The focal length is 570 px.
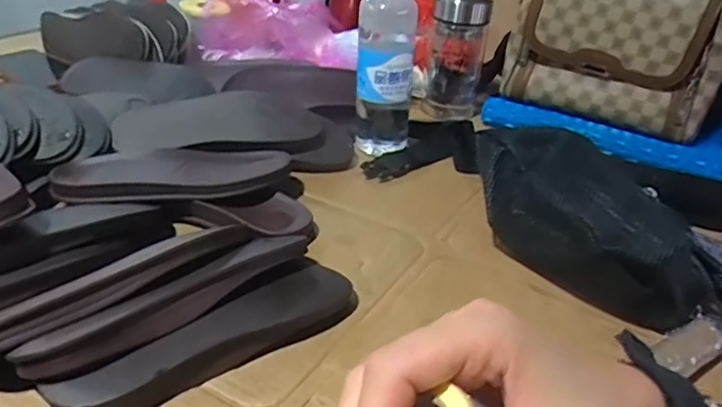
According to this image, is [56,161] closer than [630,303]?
No

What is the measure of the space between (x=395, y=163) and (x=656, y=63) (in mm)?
350

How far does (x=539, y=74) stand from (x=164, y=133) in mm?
487

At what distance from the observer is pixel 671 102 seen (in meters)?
0.708

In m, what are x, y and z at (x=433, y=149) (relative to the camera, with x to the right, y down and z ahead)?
(0.088, -0.065, 0.691)

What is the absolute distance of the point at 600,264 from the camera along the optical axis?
17.14 inches

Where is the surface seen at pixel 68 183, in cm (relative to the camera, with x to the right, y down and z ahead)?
(-25.4, -1.7, 51.2)

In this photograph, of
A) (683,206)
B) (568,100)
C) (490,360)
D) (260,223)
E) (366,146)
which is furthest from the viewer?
(568,100)

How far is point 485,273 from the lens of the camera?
0.492 meters

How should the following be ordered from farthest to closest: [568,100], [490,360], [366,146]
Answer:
[568,100] > [366,146] > [490,360]

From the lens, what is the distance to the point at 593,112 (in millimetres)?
754

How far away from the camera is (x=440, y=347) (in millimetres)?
192

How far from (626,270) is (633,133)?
1.218ft

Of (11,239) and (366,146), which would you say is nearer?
(11,239)

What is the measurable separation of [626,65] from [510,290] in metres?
0.395

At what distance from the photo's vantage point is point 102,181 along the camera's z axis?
529 millimetres

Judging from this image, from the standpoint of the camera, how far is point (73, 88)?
2.373 ft

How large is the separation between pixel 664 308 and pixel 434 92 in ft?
1.560

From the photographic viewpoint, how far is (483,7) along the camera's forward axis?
2.369ft

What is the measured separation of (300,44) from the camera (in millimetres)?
779

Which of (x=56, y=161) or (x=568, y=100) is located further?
(x=568, y=100)

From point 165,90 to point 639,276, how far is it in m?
0.549

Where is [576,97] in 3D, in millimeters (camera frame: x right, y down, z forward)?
(288, -142, 759)
